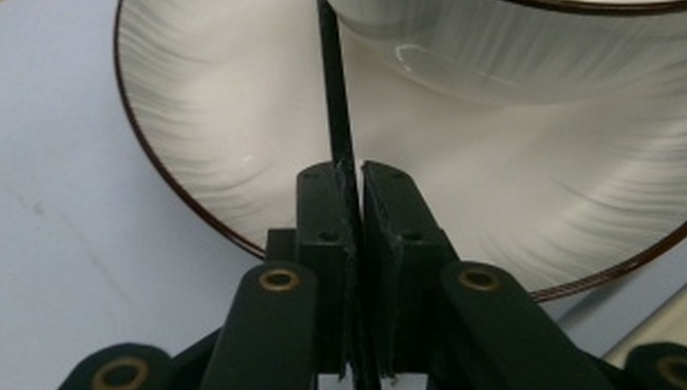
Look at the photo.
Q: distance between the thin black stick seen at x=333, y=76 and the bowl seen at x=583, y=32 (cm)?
5.4 centimeters
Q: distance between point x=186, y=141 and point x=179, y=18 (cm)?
4.8 centimeters
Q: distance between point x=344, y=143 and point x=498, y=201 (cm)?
5.7 centimeters
